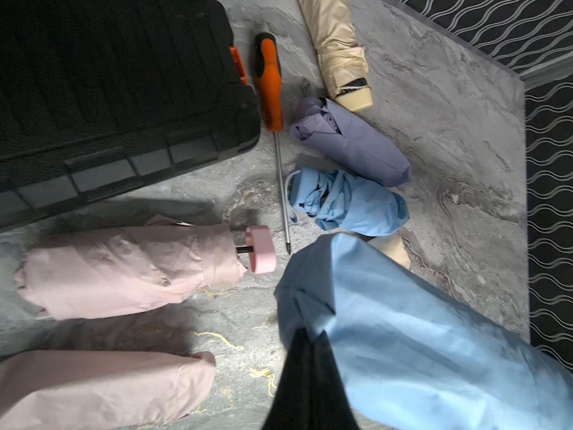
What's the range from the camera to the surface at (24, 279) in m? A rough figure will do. 0.21 m.
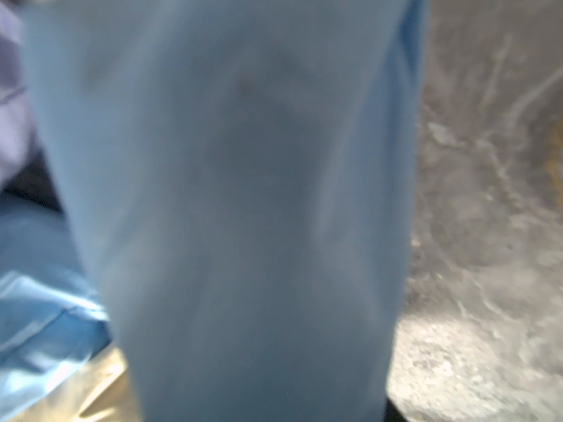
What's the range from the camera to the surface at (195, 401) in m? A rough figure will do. 0.07 m.
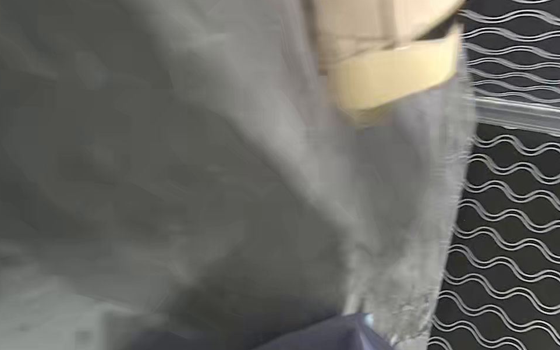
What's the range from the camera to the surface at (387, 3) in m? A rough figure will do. 0.11 m.
